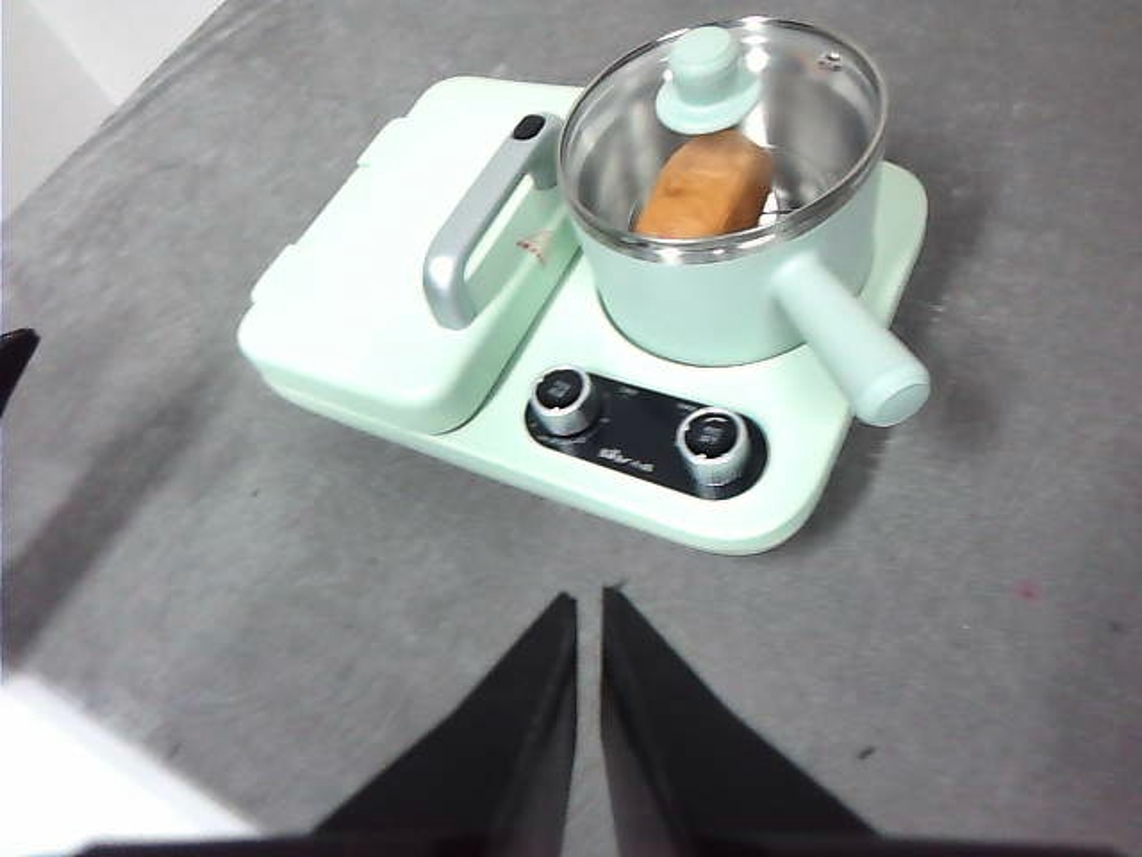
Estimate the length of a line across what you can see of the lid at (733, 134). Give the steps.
True span ≈ 15.1 cm
Opposite edges: (566, 194), (880, 82)
Span in the image = √((880 − 566)² + (194 − 82)²) = 333 px
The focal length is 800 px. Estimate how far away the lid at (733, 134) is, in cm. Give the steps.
Distance = focal length × true span ÷ span in the image = 800 × 15.1 ÷ 333 = 36.3 cm
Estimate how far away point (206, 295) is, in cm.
65.2
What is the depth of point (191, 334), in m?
0.630
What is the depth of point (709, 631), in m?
0.406
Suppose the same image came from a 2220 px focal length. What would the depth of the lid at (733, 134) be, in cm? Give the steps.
Distance = focal length × true span ÷ span in the image = 2220 × 15.1 ÷ 333 = 100.7 cm
